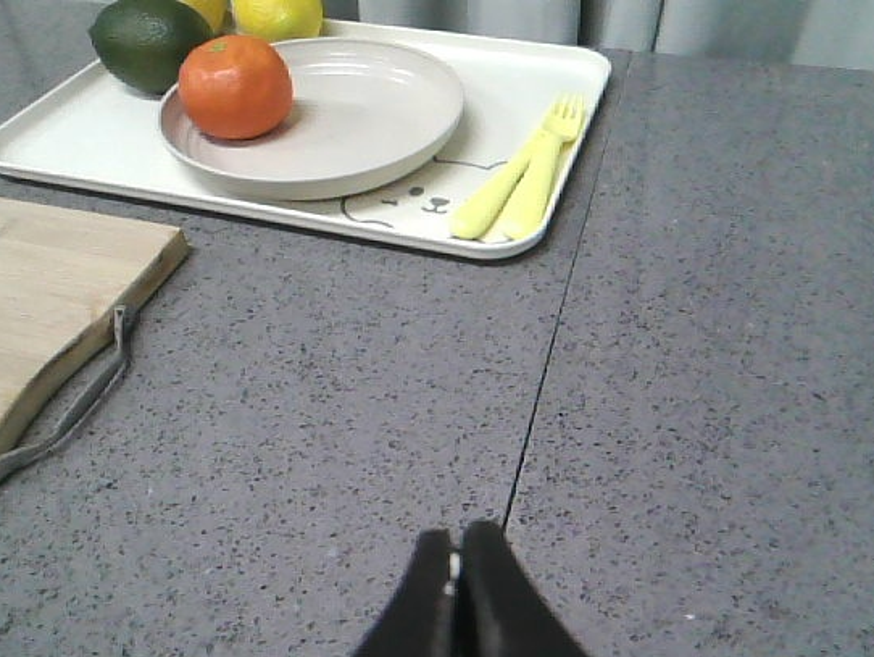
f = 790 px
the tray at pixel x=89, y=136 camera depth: 55.2 centimeters.
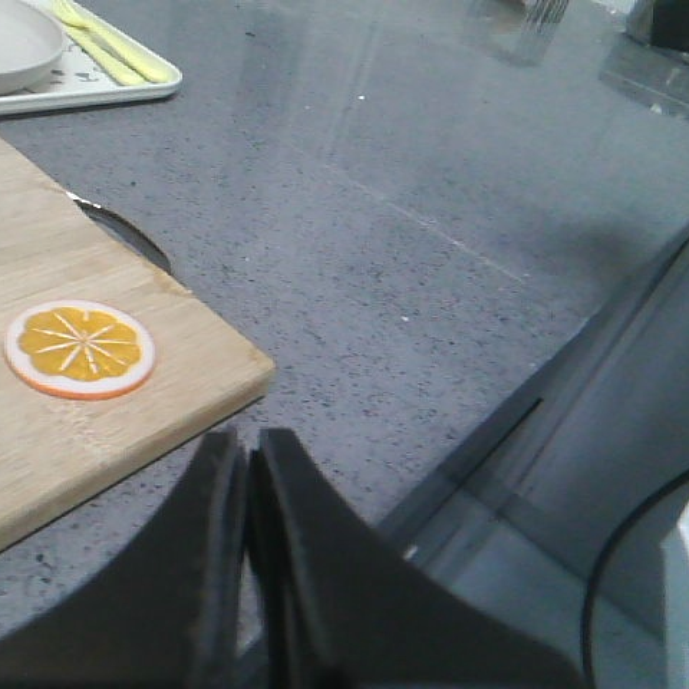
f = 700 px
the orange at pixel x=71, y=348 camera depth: 27.9 centimeters.
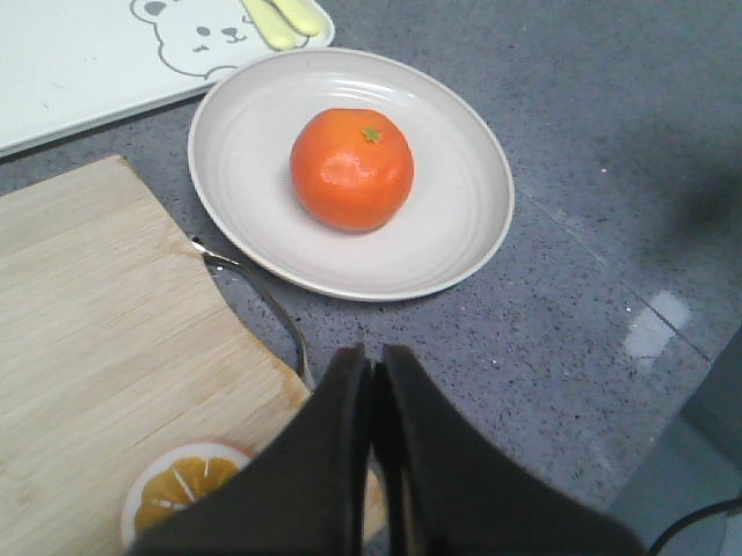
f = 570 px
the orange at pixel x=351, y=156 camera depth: 30.4 centimeters.
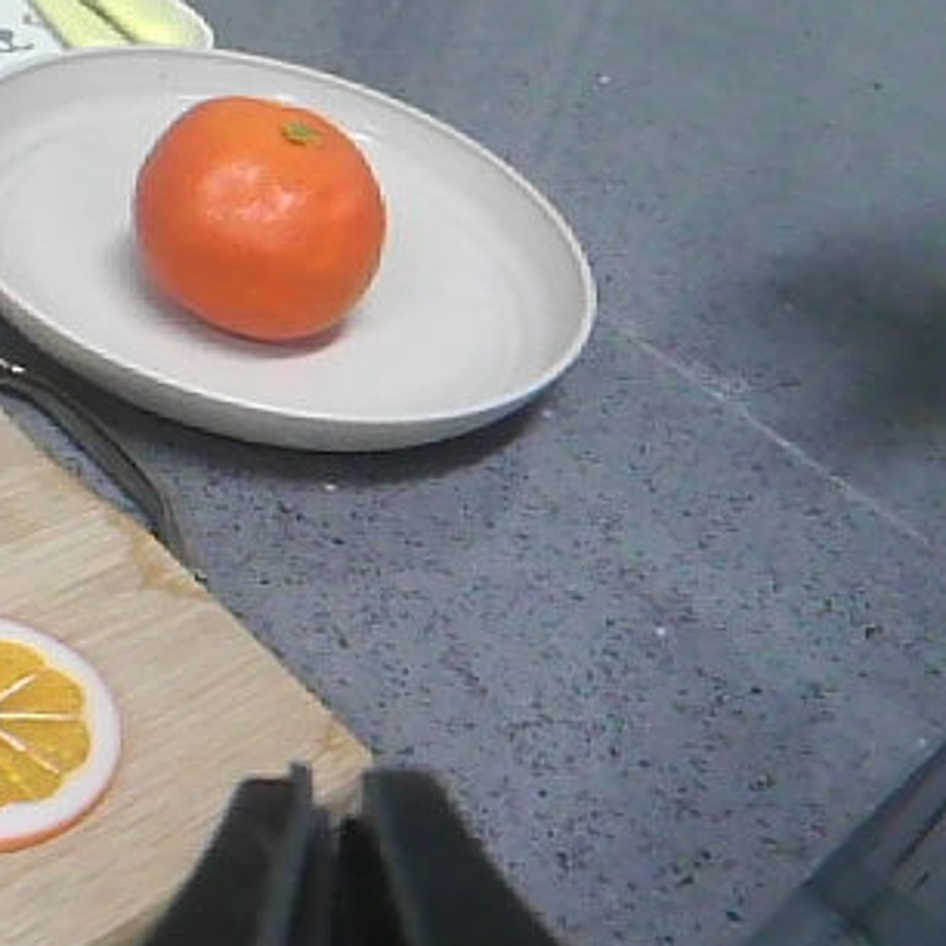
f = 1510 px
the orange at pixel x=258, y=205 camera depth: 40.3 centimeters.
